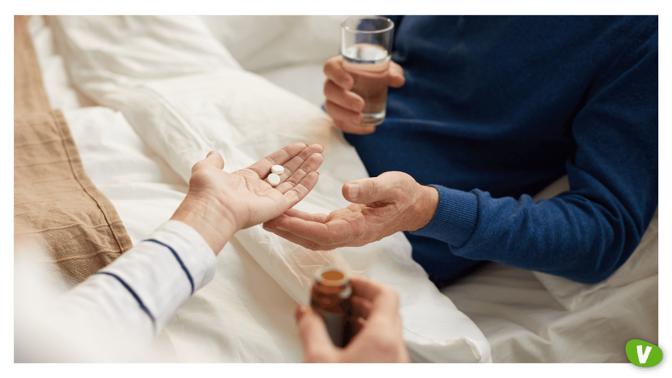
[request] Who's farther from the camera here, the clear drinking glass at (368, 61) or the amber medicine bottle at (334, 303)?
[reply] the clear drinking glass
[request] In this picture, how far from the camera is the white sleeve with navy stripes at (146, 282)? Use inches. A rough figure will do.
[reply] 23in
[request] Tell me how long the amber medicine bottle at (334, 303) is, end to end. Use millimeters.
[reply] 71mm
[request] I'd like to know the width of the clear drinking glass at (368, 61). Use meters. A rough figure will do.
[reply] 0.06m
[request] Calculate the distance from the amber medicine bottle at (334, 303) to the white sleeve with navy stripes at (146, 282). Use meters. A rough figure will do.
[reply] 0.19m
